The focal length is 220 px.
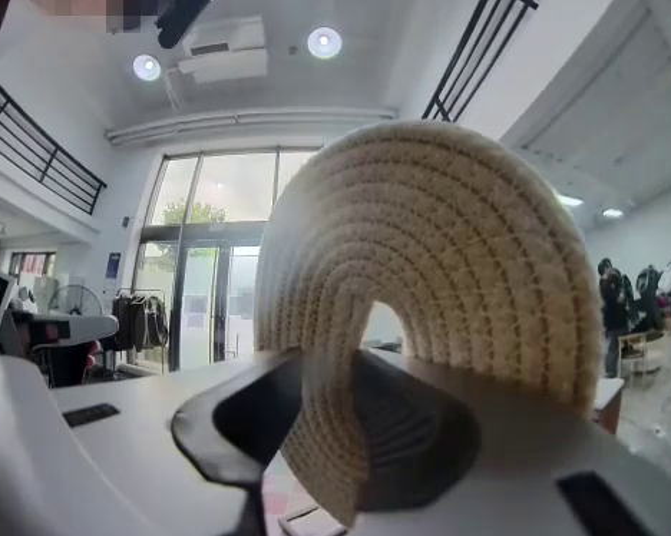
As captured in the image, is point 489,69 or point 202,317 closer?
point 489,69

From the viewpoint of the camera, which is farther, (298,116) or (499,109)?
(298,116)

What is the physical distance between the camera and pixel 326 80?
3.520m

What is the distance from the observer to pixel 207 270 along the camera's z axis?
10.771 feet

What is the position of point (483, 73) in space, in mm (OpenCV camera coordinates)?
(1425, -1769, 1317)

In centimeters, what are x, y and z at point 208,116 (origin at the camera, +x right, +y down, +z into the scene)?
(-235.7, -275.6, 305.6)

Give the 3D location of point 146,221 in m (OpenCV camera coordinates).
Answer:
(-3.581, -0.804, 3.231)

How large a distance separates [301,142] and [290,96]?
3.656ft

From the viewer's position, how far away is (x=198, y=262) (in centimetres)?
329.0

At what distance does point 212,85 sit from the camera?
10.135 ft

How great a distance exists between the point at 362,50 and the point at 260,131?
2.549 meters

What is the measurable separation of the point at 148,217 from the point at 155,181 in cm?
79.3

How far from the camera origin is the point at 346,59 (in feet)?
10.081

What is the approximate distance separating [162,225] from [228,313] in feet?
6.853

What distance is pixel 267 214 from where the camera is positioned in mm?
3611

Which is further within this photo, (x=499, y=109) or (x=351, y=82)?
(x=351, y=82)

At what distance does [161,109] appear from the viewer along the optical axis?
3.060m

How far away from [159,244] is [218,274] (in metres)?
1.353

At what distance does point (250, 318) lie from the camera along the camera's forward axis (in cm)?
323.4

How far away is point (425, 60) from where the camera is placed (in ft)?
7.196

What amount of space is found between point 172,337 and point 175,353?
0.260 m
